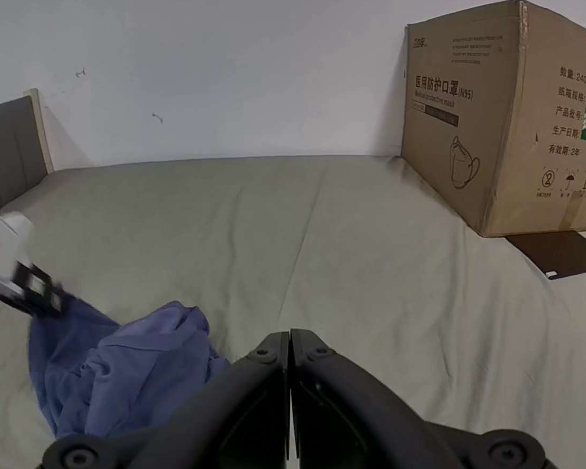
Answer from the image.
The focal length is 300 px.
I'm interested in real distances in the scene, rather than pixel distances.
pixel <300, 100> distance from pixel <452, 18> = 57.9 centimeters
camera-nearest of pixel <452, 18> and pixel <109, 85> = pixel <452, 18>
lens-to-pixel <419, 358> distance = 34.2 centimeters
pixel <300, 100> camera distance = 99.2 centimeters
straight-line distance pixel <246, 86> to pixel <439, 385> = 101.2 centimeters
